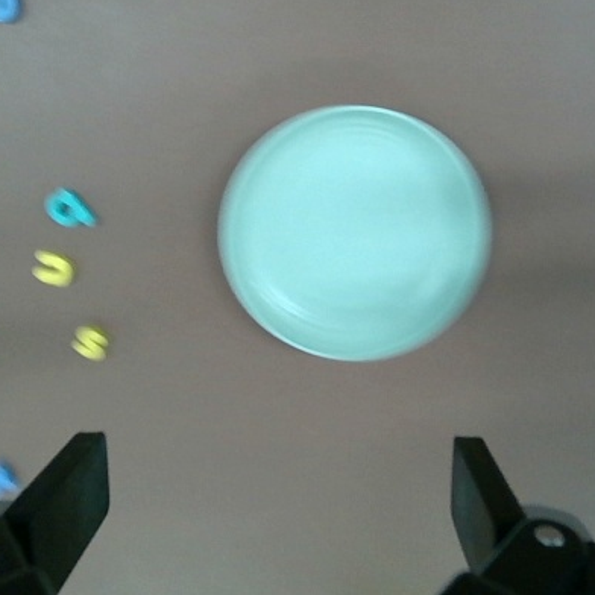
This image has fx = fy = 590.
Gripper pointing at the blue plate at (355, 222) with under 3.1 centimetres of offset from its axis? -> No.
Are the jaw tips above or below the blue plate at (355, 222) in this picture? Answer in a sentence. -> In the picture, the jaw tips are below the blue plate at (355, 222).
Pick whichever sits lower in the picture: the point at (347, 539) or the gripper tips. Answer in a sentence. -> The point at (347, 539) is lower in the picture.
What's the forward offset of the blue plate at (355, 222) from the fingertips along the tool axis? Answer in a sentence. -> Looking down the gripper's axis, the fingertips are behind the blue plate at (355, 222) by 30.5 centimetres.
